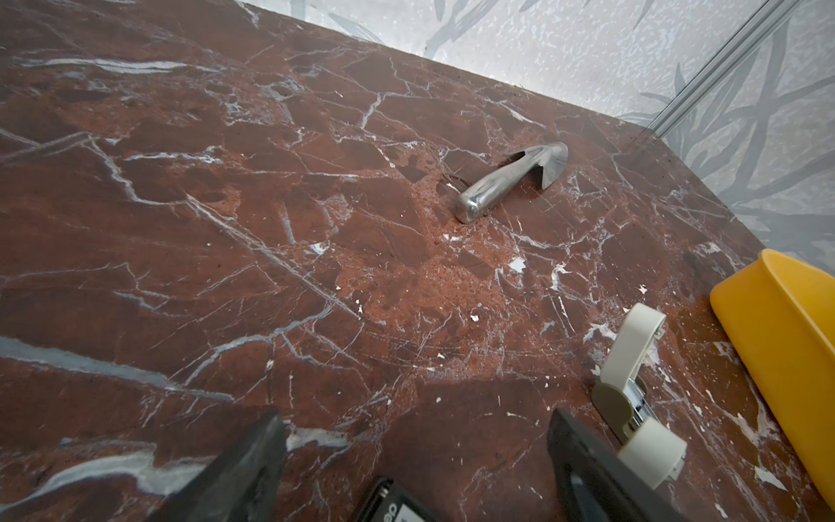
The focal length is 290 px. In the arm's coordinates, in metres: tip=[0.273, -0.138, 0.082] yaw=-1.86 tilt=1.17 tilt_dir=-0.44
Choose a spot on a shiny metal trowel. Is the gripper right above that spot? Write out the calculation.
Shiny metal trowel: pixel (510, 185)
Where the gripper would land: (365, 461)
Gap right in the picture ≈ 0.118 m
Gap up in the picture ≈ 0.214 m
Picture right, in the arm's axes = (cos(yaw), sin(yaw)) = (cos(-1.86), sin(-1.86)) = (-0.285, -0.958)
Picture up, in the arm's axes = (-sin(yaw), cos(yaw)) = (0.958, -0.285)
Move = gap right × picture right + gap up × picture up = 0.118 × (-0.285, -0.958) + 0.214 × (0.958, -0.285) = (0.171, -0.174) m
Target = tip + move = (0.273, -0.138) + (0.171, -0.174) = (0.444, -0.312) m
Length of the move = √(0.171² + (-0.174)²) = 0.244 m
Lined up (within 0.02 m)? 0.244 ≥ 0.02, so no
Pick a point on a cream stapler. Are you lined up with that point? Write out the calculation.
Cream stapler: pixel (633, 384)
Where the gripper would land: (365, 461)
Gap right in the picture ≈ 0.176 m
Gap up in the picture ≈ 0.042 m
Picture right, in the arm's axes = (cos(yaw), sin(yaw)) = (cos(-1.86), sin(-1.86)) = (-0.285, -0.958)
Picture up, in the arm's axes = (-sin(yaw), cos(yaw)) = (0.958, -0.285)
Move = gap right × picture right + gap up × picture up = 0.176 × (-0.285, -0.958) + 0.042 × (0.958, -0.285) = (-0.010, -0.181) m
Target = tip + move = (0.273, -0.138) + (-0.010, -0.181) = (0.263, -0.319) m
Length of the move = √((-0.010)² + (-0.181)²) = 0.181 m
Lined up (within 0.02 m)? 0.181 ≥ 0.02, so no
